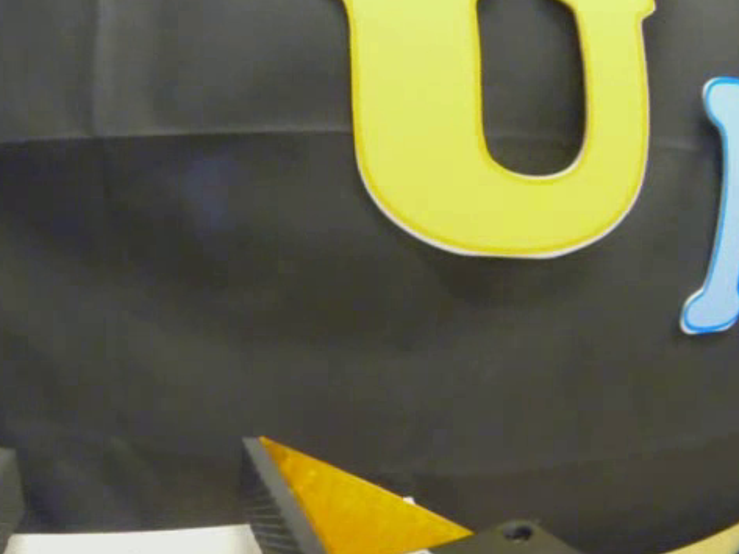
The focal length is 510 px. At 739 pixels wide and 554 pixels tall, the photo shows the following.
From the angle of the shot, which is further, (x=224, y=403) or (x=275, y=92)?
(x=224, y=403)

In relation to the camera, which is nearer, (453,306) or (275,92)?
(275,92)

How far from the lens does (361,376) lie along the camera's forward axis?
496mm

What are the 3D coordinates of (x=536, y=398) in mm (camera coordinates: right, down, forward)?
(194, 144, 508)

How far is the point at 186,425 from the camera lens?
0.508 m

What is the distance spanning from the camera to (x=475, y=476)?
1.773 feet

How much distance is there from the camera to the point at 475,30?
15.45 inches

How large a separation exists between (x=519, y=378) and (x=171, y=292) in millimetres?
376

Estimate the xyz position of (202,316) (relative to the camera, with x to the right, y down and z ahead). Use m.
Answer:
(-0.163, 0.045, 0.472)

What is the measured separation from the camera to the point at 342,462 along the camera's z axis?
0.532 metres

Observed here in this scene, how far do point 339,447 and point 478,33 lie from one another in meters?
0.478

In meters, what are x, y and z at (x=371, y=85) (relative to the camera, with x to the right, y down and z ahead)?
(0.013, -0.181, 0.405)

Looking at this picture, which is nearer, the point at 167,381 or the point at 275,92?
the point at 275,92

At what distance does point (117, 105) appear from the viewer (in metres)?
0.411

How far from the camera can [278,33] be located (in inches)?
15.71

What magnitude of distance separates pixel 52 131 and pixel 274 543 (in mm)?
490

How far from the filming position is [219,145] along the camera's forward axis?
42.5cm

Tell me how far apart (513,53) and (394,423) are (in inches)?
16.44

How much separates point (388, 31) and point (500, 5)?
0.406 feet

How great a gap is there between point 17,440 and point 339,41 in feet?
2.205

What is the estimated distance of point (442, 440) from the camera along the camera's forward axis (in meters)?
0.523
